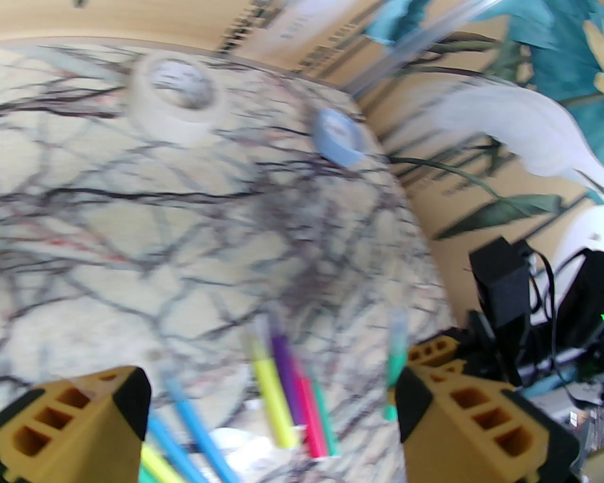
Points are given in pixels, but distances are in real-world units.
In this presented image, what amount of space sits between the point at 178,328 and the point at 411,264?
18.48 inches

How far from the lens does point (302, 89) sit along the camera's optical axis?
55.1 cm

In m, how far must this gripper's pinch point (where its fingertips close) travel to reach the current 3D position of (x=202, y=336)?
0.17

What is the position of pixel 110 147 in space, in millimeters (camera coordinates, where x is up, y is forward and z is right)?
(77, 254, -151)

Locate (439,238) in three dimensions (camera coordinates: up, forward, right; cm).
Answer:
(-1.6, 68.2, 39.8)

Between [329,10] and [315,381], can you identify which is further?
[329,10]

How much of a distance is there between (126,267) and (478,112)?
73.7cm

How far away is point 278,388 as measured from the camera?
0.848 feet

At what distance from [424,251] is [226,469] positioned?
1.958 feet

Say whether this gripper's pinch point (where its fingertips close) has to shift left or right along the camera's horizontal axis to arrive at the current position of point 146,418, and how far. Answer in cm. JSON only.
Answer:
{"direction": "left", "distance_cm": 3.8}

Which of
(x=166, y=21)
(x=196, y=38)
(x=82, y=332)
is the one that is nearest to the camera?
(x=82, y=332)

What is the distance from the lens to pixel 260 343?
0.926 ft

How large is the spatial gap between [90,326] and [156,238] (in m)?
0.10

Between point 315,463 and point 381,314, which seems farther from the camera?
point 381,314

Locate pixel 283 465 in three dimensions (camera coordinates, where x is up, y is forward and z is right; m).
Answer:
(-0.223, 0.236, 0.009)

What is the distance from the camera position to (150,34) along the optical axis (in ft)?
1.14

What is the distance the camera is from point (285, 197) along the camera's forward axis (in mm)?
389

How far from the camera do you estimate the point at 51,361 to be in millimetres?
159

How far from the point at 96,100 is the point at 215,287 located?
0.732 feet

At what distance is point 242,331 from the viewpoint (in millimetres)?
275

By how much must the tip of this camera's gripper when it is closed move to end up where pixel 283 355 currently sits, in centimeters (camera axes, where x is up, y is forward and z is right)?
(-6.9, 18.6, 1.4)

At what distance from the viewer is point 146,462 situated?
15.9 cm

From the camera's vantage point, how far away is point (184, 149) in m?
0.31

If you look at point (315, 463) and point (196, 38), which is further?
point (196, 38)

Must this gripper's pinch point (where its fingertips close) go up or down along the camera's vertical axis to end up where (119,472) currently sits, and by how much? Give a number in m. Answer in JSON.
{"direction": "down", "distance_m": 0.022}

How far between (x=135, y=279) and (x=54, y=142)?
0.472 feet

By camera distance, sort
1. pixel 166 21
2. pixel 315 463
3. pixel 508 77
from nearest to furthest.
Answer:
pixel 315 463, pixel 166 21, pixel 508 77
